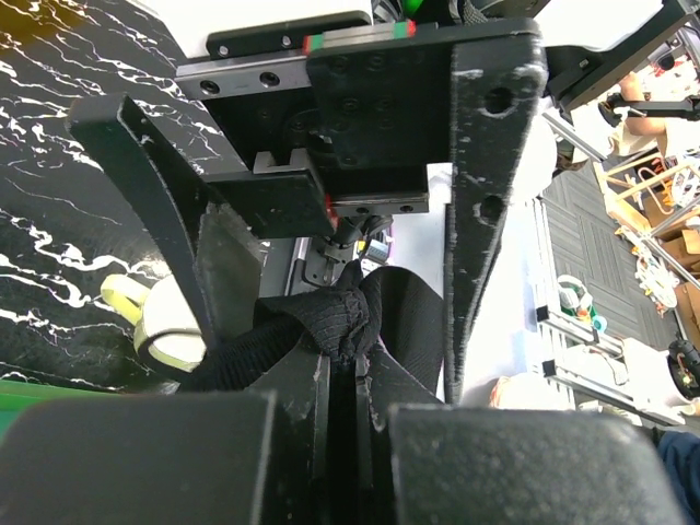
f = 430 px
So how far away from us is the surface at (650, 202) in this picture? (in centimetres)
351.5 cm
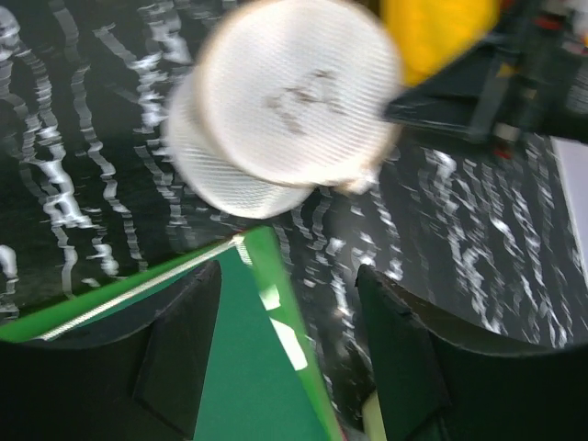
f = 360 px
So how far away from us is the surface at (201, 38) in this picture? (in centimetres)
36.2 cm
